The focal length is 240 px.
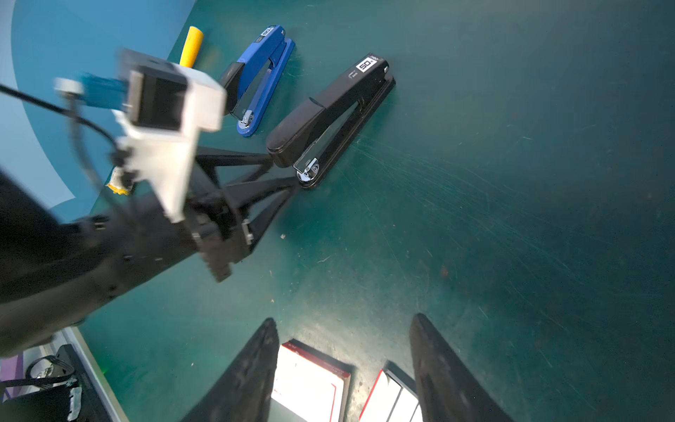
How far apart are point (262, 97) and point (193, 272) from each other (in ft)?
0.795

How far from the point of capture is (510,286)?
0.169 meters

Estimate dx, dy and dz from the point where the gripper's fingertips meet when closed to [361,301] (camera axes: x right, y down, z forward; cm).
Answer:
(2.1, 4.0, 11.6)

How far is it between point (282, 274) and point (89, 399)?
1.079 ft

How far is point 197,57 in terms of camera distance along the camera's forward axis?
1.602 feet

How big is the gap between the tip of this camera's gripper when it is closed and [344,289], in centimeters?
13.0

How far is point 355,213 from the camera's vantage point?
237 millimetres

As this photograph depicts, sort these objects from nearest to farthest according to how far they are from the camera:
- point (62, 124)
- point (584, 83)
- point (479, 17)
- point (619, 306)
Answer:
point (619, 306) < point (584, 83) < point (479, 17) < point (62, 124)

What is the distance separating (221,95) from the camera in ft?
0.478

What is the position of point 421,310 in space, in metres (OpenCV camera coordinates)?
(0.065, 0.087, 0.189)

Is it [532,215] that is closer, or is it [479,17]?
[532,215]

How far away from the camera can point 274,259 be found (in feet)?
0.864

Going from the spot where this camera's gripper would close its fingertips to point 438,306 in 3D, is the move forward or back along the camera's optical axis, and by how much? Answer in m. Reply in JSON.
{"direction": "forward", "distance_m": 0.090}

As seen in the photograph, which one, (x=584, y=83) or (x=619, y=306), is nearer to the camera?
(x=619, y=306)

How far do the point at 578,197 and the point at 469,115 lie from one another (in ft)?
0.327

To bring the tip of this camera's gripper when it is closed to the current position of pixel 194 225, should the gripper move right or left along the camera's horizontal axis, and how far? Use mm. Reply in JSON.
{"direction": "left", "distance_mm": 100}

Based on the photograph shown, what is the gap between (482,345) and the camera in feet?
0.547

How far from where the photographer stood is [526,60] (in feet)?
0.687

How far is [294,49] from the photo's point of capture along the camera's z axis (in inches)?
14.06

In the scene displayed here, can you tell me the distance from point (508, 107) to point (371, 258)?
17.2 cm

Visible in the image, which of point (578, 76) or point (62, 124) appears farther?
point (62, 124)

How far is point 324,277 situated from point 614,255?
211mm

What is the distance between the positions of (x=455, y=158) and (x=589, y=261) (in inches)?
4.32

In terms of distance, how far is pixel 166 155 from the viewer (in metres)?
0.147

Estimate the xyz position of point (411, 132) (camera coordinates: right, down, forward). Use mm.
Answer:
(72, -57, 237)

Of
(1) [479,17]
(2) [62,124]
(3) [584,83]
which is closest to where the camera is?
(3) [584,83]

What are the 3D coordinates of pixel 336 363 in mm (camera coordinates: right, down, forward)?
(-2, 137, 204)
